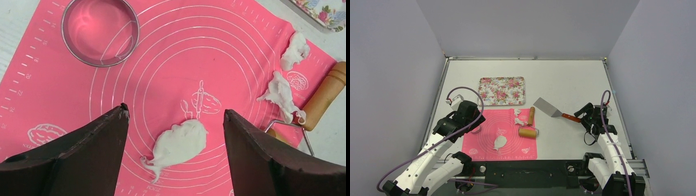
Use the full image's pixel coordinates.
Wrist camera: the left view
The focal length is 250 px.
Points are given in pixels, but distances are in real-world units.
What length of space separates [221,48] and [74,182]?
259 mm

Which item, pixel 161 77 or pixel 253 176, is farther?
pixel 161 77

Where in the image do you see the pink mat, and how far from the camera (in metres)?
(55,88), 0.268 metres

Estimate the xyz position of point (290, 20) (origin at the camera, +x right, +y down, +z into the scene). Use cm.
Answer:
(15.9, -10.4, 32.8)

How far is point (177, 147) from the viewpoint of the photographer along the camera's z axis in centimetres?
32.2

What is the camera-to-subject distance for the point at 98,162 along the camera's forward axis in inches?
4.09

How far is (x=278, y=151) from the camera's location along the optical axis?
0.082m

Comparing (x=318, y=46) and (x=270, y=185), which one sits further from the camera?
(x=318, y=46)

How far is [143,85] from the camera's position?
11.55 inches

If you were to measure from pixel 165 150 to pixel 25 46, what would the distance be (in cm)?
19.0

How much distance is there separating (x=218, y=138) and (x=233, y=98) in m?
0.059

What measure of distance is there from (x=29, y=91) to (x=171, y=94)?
15.2 centimetres

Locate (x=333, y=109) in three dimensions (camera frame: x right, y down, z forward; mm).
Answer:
(262, 20, 397)

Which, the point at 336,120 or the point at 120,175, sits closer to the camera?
the point at 120,175

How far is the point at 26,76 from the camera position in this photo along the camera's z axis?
0.257m

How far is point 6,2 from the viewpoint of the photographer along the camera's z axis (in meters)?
0.234

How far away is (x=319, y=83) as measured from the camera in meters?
0.372

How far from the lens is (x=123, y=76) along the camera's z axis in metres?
0.284
